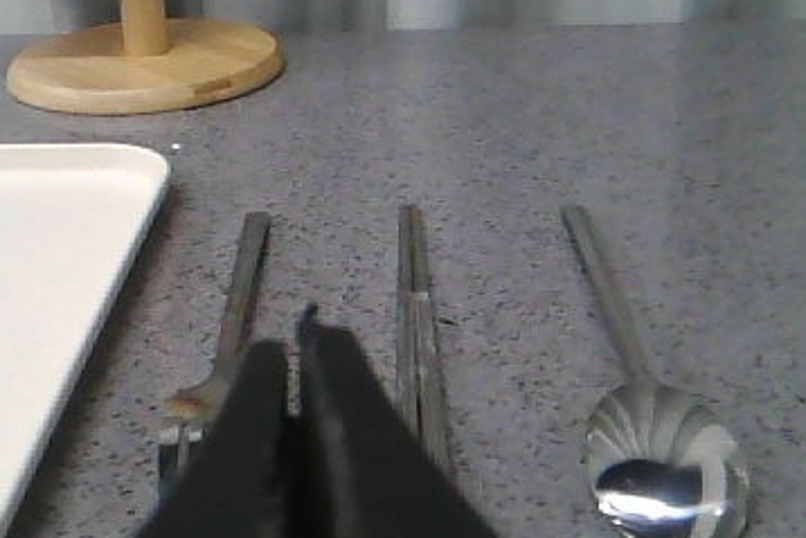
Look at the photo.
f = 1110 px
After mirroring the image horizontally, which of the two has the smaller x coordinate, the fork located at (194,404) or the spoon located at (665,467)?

the spoon

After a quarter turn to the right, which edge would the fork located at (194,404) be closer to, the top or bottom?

top

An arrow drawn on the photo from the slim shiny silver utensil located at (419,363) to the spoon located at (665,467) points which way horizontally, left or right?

right

